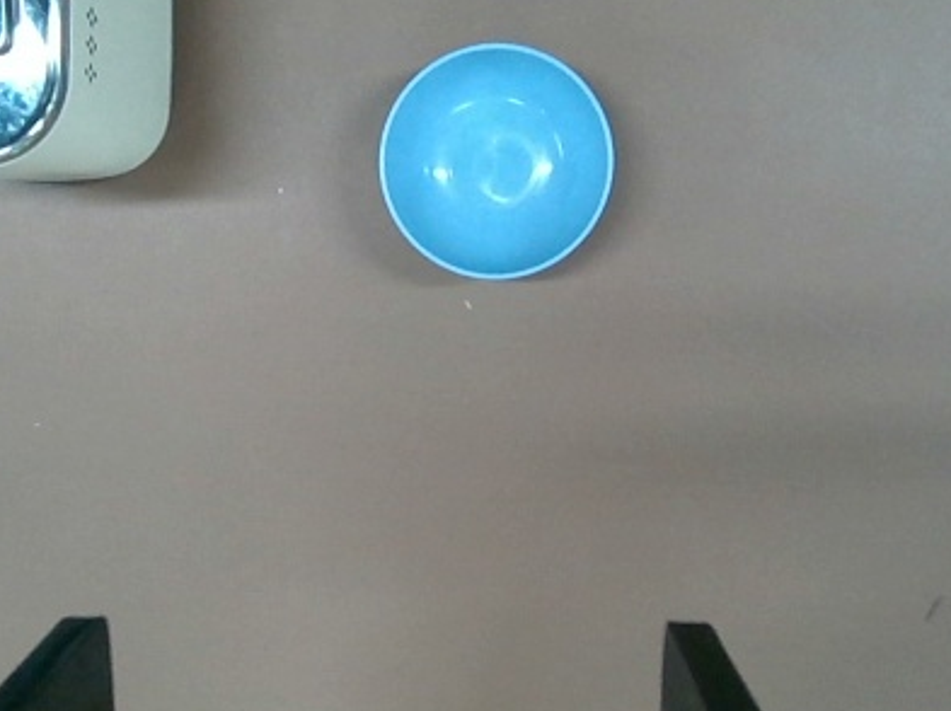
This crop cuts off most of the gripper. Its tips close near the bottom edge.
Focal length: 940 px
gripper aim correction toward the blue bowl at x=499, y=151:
Right 0.042 metres / up 0.132 metres.
